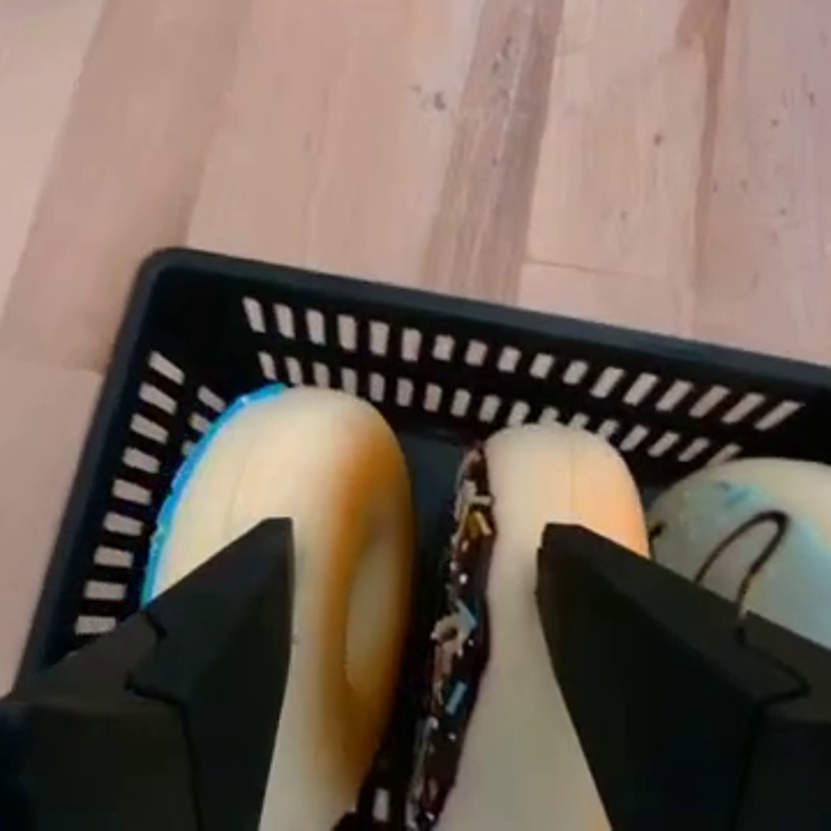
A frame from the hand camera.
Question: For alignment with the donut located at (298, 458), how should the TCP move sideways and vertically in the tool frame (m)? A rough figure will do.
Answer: 0.02 metres to the left; 0.01 metres up.

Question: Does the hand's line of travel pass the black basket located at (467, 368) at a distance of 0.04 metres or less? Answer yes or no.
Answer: Yes.

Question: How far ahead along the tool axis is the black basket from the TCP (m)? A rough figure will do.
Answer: ~0.06 metres.

